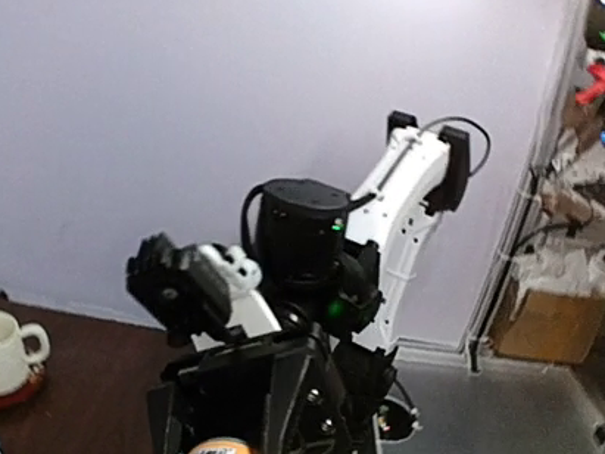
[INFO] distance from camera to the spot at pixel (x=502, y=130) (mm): 747
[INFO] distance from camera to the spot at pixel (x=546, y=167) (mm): 736
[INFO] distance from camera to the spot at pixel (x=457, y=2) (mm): 674
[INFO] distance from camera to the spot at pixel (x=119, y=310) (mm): 851
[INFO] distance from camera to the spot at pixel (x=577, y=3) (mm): 648
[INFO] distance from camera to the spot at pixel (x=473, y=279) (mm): 851
